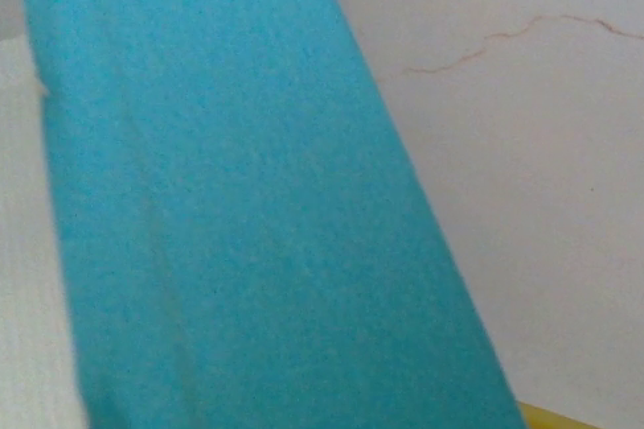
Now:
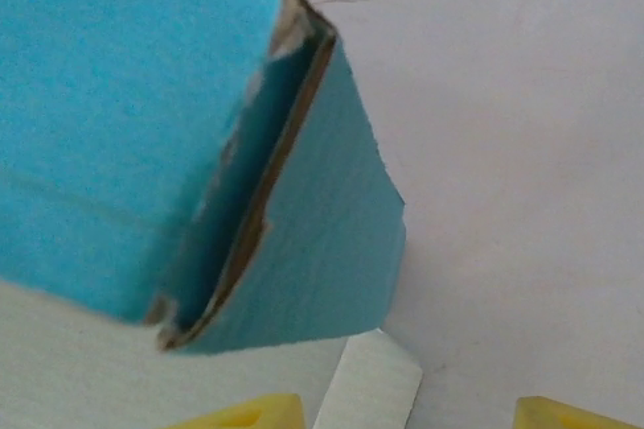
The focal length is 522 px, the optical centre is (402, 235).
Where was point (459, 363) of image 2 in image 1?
out of view
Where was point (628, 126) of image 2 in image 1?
out of view
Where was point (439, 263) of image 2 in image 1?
out of view
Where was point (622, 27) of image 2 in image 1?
out of view
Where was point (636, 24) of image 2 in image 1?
out of view
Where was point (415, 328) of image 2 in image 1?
out of view
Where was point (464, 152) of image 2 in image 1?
out of view
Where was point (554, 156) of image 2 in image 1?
out of view
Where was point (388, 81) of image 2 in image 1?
out of view
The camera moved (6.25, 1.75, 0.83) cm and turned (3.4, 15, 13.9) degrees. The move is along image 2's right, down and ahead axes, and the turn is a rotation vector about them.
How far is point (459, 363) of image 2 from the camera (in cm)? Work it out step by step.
Same point in image 1: out of view, so can't triangulate
Depth by eye ≈ 15.6 cm
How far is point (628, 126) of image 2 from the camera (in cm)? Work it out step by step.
Same point in image 1: out of view, so can't triangulate
Depth by eye ≈ 20.0 cm
